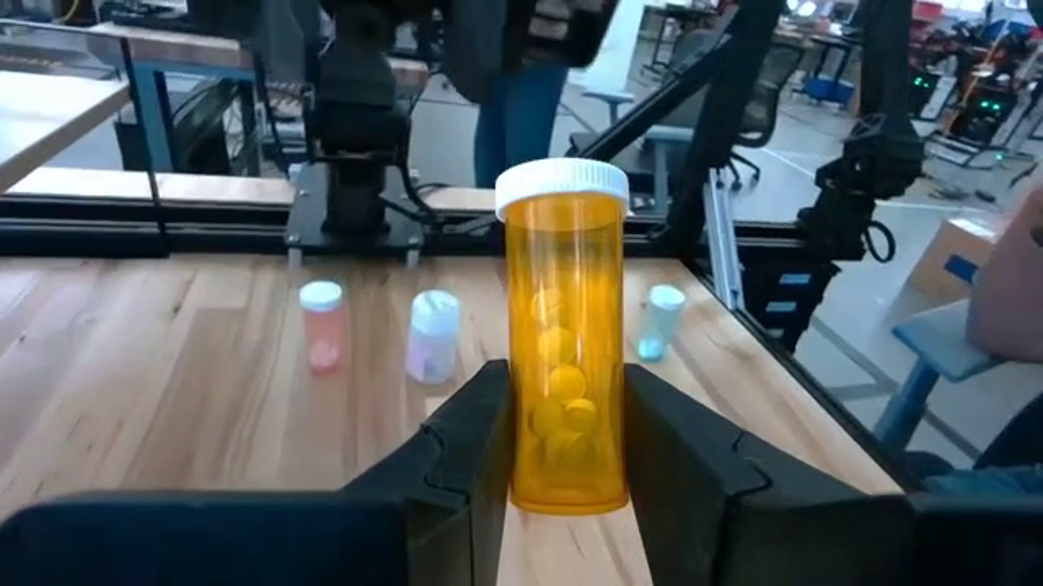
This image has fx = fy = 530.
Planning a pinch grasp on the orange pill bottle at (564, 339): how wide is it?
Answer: Somewhere near 0.8 in.
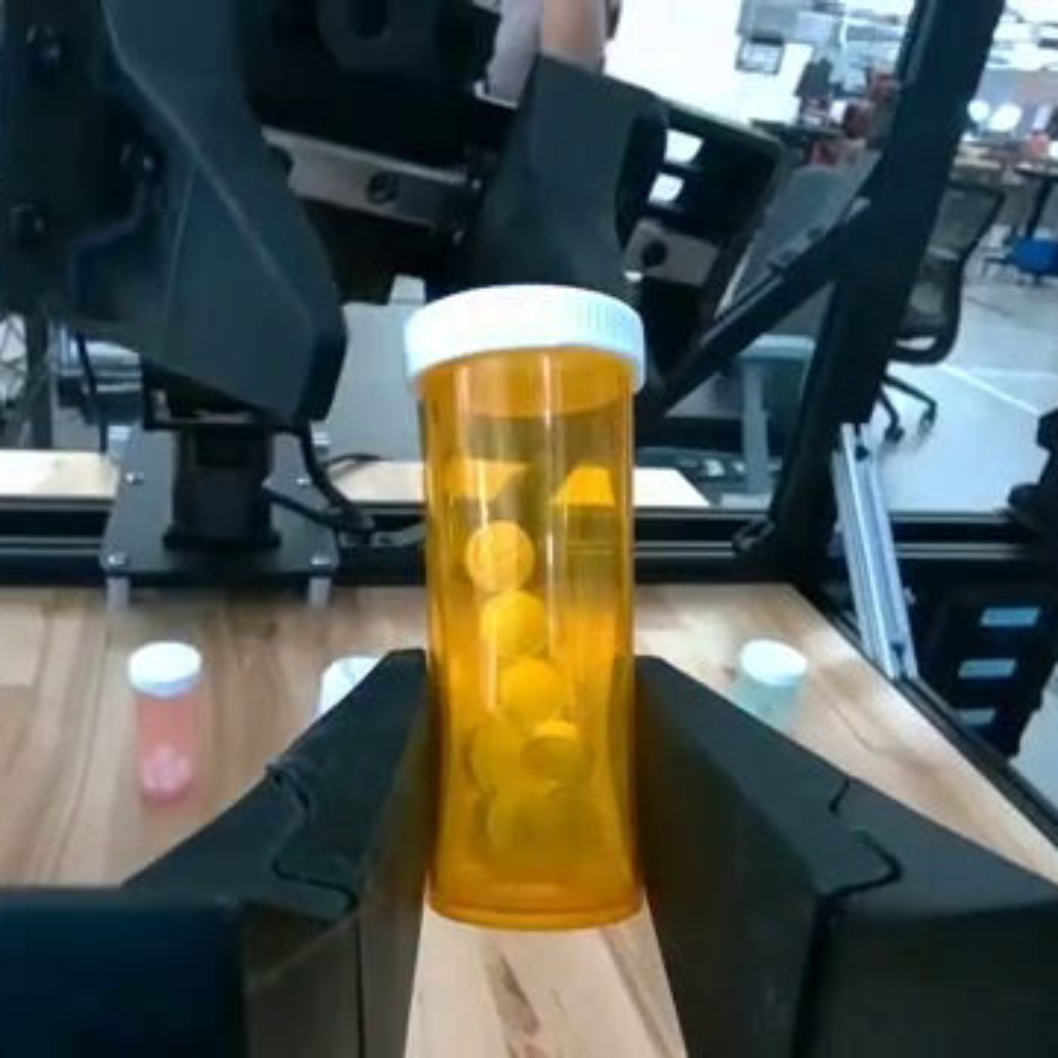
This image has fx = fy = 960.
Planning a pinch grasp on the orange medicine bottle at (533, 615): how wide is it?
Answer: Somewhere near 0.8 in.
